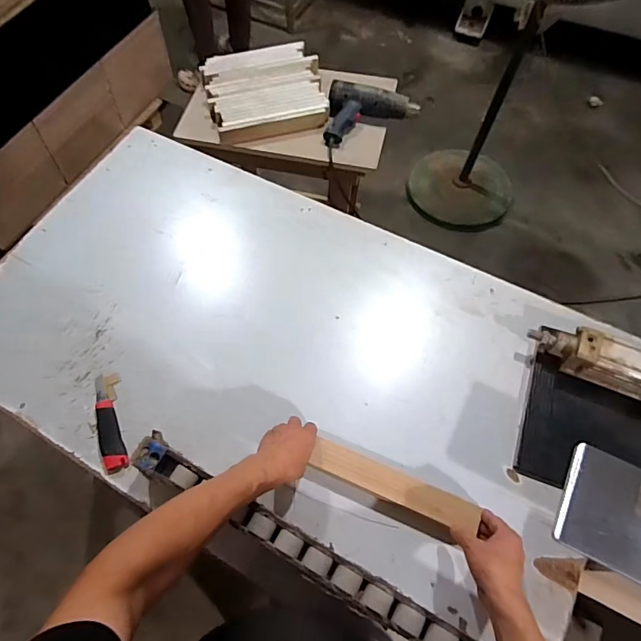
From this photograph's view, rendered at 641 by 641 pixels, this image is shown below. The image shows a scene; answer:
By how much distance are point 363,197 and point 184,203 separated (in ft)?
4.322

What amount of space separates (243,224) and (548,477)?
2.429ft

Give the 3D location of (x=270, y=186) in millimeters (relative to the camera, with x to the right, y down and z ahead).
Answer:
(-118, -296, 1010)

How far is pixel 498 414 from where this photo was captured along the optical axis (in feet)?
2.512

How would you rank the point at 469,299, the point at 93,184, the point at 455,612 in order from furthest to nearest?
the point at 93,184 → the point at 469,299 → the point at 455,612

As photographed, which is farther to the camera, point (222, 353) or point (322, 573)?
point (222, 353)

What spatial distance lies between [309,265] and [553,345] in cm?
45.7

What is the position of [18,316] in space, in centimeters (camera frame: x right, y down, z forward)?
(-59.9, -0.8, 81.7)

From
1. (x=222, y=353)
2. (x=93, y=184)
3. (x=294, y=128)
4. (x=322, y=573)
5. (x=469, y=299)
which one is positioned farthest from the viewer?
(x=294, y=128)

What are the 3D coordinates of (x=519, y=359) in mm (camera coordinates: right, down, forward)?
(351, 73, 819)

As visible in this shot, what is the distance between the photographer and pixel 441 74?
2379 millimetres

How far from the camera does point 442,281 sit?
0.887 metres

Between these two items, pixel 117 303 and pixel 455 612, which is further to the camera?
pixel 117 303

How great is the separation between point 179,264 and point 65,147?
1.363m

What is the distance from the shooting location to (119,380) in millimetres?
764

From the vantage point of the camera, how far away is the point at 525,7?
61.96 inches

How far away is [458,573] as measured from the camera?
0.636 metres

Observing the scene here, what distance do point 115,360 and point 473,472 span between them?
0.657m

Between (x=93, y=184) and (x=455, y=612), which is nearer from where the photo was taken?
(x=455, y=612)

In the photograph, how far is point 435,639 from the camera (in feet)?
1.642

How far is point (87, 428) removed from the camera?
2.368 ft

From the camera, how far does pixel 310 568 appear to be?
524 mm

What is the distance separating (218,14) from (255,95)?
4.802ft
